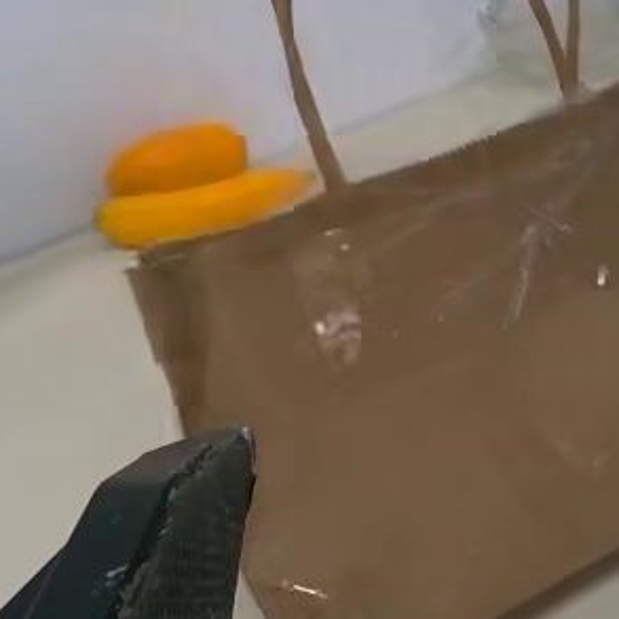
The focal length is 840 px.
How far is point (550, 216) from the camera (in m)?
0.261
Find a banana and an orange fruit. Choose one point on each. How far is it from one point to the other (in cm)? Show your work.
Banana: at (201, 205), depth: about 60.7 cm
Orange fruit: at (178, 153), depth: about 66.3 cm
Difference in the image plane: about 6.4 cm
Depth difference = 66.3 - 60.7 = 5.6 cm
Straight-line distance = sqrt(difference in the image plane^2 + depth difference^2) = sqrt(6.4^2 + 5.6^2) = 8.5 cm
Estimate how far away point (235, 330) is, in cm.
23.6
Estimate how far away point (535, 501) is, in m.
0.250
